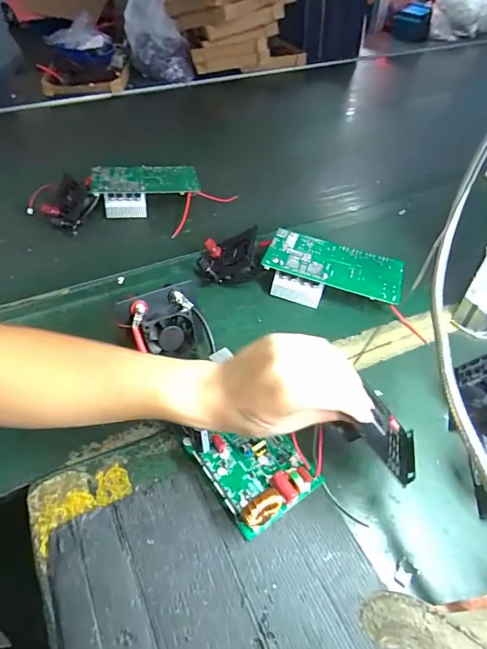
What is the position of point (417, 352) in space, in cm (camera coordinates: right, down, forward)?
(22.2, 3.6, 53.9)

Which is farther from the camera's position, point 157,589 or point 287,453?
point 287,453

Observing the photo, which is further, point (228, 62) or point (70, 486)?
point (228, 62)

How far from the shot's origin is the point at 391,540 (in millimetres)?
395

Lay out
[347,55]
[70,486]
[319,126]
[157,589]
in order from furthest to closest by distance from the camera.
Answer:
[347,55] → [319,126] → [70,486] → [157,589]

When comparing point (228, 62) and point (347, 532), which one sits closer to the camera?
point (347, 532)

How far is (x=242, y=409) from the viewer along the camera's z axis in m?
0.326

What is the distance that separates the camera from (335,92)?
1219 millimetres

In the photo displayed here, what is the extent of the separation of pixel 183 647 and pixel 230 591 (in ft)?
0.174

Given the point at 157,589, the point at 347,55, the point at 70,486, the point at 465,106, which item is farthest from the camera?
the point at 347,55

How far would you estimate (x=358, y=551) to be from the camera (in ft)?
1.270

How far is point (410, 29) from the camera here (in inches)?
59.21

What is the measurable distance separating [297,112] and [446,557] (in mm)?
1201

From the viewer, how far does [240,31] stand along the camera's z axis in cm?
117.6

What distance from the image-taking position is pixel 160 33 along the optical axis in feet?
4.166

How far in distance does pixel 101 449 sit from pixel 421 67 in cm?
149.7

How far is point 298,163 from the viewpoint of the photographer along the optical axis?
116.5 cm

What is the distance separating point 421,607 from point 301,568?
0.157 meters

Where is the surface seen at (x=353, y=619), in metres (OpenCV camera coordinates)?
(0.091, 0.244, 0.349)

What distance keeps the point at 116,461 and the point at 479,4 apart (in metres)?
1.965

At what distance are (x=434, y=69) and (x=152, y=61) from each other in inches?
33.70

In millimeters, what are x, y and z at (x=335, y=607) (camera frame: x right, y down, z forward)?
(77, 238, 354)

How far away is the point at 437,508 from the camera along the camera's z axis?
1.354ft
